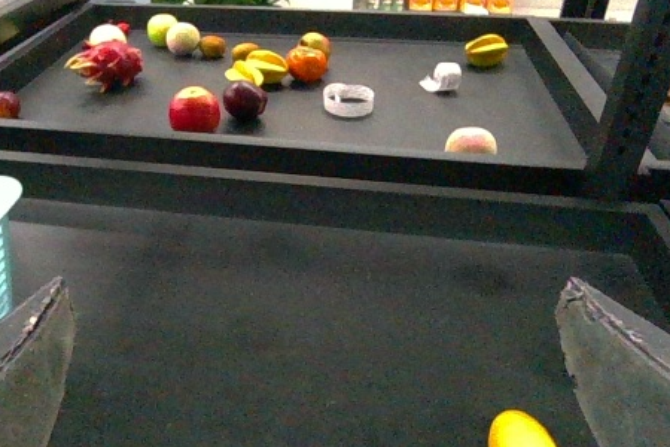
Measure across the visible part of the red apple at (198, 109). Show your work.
Actual span ≈ 9.2 cm
Endpoints: (168, 109), (219, 109)
Span in pixels = 219 - 168 = 51 px
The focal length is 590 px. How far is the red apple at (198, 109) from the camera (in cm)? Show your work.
Depth = focal length × actual span / span in pixels = 590 × 9.2 / 51 = 106.4 cm
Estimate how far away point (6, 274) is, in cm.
62.1
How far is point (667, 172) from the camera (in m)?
0.80
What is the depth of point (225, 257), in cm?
78.2
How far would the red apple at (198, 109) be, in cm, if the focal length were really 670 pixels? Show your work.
Depth = focal length × actual span / span in pixels = 670 × 9.2 / 51 = 120.9 cm
